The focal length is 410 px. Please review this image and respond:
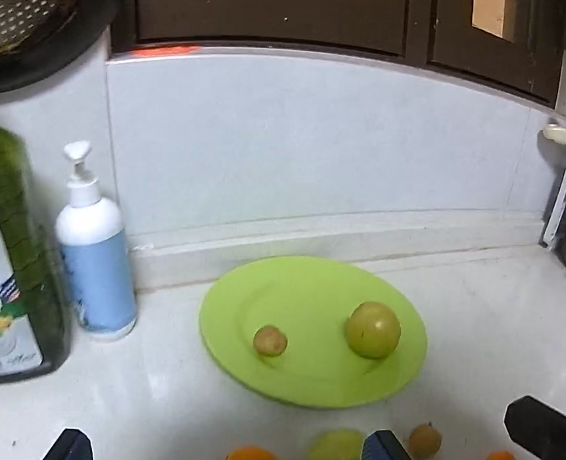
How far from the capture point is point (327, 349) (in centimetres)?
37.0

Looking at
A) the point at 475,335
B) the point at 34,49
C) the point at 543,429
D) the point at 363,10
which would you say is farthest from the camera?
the point at 363,10

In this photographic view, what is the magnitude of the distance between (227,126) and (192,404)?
0.269 metres

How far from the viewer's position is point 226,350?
1.109 ft

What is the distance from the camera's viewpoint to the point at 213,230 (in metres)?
0.454

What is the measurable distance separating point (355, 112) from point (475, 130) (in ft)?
0.678

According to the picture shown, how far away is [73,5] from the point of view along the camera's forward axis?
0.265 metres

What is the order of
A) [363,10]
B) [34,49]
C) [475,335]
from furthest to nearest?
[363,10] > [475,335] > [34,49]

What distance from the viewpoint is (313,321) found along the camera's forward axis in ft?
1.333

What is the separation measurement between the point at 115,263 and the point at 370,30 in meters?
0.422

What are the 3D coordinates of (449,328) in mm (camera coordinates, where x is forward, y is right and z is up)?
(429, 192, -102)

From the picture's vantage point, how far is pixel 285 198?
0.473 metres

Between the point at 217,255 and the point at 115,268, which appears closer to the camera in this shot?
the point at 115,268

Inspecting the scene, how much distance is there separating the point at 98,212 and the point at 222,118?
16.1cm

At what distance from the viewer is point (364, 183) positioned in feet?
1.652

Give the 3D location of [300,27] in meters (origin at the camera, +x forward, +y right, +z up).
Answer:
(0.454, 0.028, 0.248)

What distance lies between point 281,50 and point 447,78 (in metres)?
0.235

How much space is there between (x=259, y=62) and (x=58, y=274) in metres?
0.281

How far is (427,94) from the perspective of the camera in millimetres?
477

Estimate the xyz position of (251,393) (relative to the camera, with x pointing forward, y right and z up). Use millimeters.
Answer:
(319, -25, -134)

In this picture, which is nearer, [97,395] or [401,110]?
[97,395]

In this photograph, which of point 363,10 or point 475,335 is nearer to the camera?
point 475,335

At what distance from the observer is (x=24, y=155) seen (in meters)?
0.272
